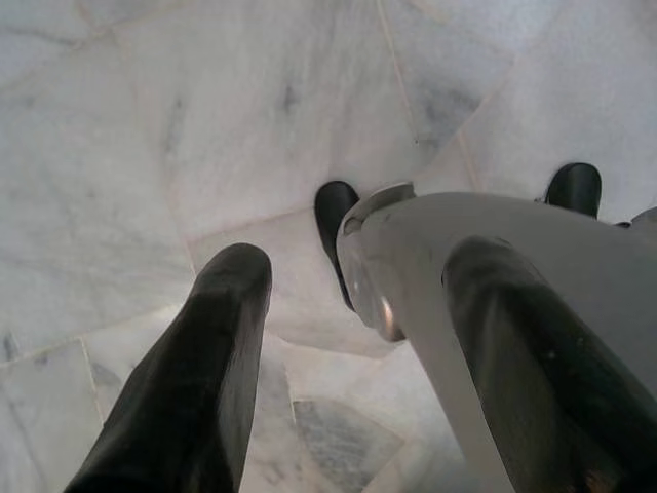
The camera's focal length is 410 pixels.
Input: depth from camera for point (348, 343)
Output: about 24.8 inches
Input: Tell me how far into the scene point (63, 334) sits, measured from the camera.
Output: about 25.3 inches
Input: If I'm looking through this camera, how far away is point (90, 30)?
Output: about 22.1 inches
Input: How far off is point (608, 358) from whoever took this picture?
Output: about 2.6 inches
